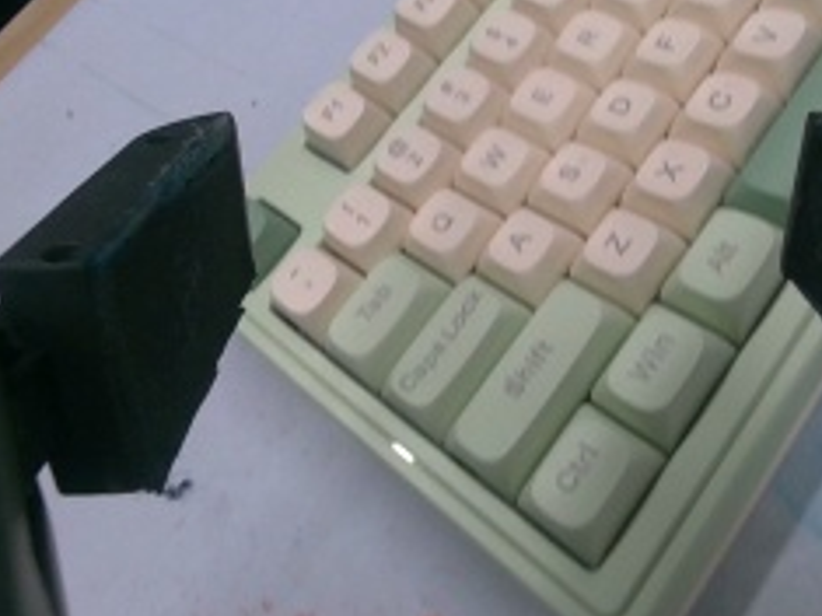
Which direction of camera yaw, right or left, would bring the Ctrl key at [596, 474] closer to the middle of the image? Return JSON.
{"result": "right"}
A puck slides from the Ctrl key at [596, 474] horizontally toward the left border of the image. Will it go over the image's central vertical line? Return JSON.
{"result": "yes"}
